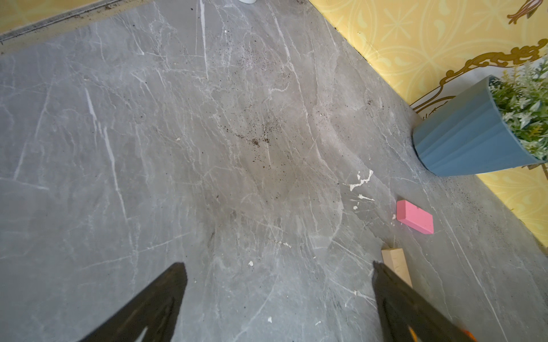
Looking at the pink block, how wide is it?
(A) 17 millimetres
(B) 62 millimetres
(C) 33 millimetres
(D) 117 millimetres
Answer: (C) 33 millimetres
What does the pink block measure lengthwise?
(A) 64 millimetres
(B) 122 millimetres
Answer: (A) 64 millimetres
